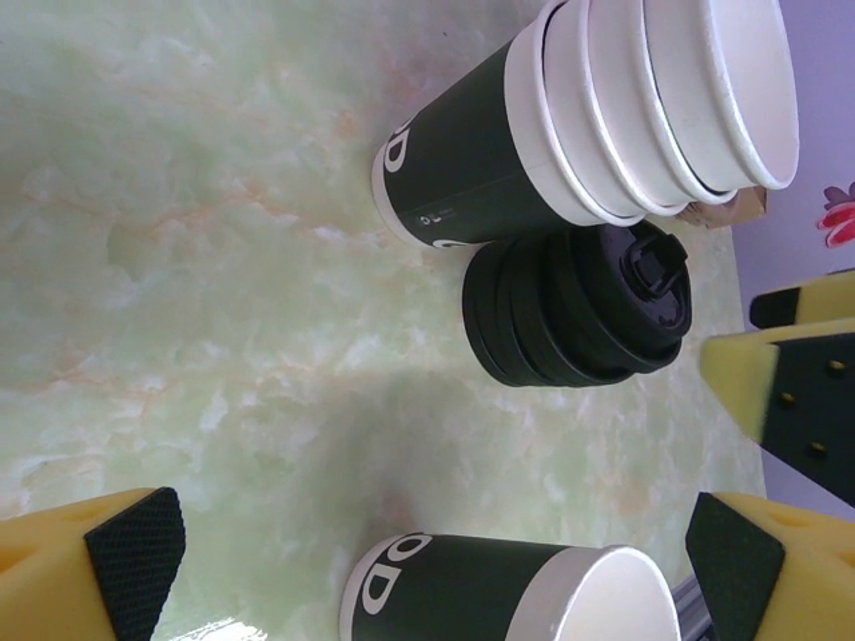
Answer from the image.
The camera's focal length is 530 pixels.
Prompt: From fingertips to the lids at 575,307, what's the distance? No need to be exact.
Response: About 6 inches.

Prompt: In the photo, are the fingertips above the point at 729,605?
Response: Yes.

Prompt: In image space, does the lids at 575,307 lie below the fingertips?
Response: No.

